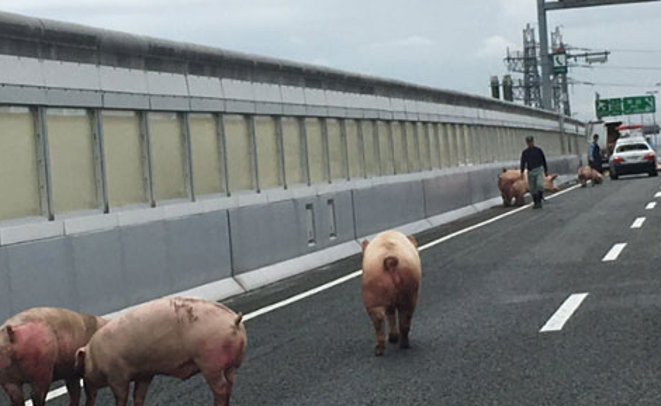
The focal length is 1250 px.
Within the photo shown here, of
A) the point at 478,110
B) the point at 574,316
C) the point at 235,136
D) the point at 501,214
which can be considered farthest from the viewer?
the point at 478,110

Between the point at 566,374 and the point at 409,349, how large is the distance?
6.14 feet

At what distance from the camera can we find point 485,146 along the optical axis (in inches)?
1755

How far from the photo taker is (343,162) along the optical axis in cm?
2521

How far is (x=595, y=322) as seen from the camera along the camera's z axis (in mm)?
11294

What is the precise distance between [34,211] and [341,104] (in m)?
12.9

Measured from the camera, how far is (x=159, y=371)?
7.33 meters

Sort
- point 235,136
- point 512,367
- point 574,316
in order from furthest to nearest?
point 235,136 → point 574,316 → point 512,367

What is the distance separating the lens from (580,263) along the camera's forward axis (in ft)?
56.1

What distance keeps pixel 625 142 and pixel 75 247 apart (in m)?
43.9

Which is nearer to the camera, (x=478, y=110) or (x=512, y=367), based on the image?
(x=512, y=367)

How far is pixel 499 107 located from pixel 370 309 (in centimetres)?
3882

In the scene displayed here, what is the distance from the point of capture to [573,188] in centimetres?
4523

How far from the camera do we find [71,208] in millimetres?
13753

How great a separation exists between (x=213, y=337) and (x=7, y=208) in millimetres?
5782

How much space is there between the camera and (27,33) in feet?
41.4

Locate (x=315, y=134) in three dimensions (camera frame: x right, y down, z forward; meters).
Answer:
(-0.28, -1.29, 23.50)

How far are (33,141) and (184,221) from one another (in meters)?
3.02

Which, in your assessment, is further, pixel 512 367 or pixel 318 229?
pixel 318 229

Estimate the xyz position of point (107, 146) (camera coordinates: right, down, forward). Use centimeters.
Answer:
(-266, -67, 1487)

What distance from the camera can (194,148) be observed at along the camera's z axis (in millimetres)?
17540

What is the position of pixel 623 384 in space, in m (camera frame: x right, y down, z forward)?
(1.91, 1.18, 8.22)

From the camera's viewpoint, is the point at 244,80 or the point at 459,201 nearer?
the point at 244,80
